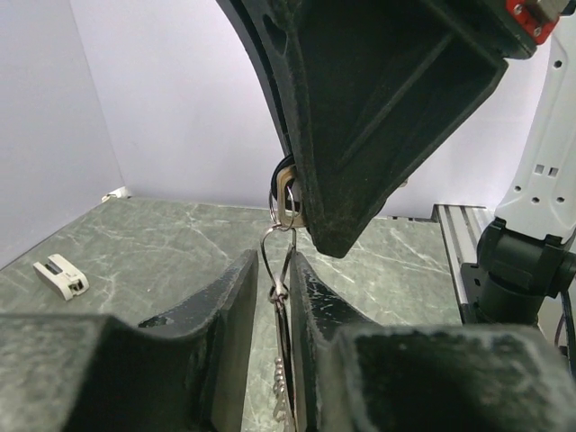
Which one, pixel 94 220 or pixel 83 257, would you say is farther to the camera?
pixel 94 220

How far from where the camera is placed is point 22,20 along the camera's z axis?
23.09 inches

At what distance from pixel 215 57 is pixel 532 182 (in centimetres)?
55.2

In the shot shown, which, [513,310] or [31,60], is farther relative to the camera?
[31,60]

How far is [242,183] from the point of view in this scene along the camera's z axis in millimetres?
770

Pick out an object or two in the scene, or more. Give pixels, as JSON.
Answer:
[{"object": "keyring", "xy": [280, 256]}]

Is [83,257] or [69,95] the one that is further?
[69,95]

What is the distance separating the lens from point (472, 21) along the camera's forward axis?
0.274ft

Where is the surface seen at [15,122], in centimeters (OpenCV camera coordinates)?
(-46.6, -16.4, 59.8)

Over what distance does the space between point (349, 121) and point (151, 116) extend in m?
0.74

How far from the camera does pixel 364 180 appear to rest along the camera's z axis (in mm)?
111

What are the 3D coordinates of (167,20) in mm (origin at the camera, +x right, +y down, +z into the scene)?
(-217, -361, 635)

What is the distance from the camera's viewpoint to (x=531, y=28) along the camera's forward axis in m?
0.09

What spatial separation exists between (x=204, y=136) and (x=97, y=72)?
0.26 metres

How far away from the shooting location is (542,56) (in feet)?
1.73

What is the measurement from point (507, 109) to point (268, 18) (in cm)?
63.0

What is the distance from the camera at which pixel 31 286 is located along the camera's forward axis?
54.0 centimetres

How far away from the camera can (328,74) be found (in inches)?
3.49
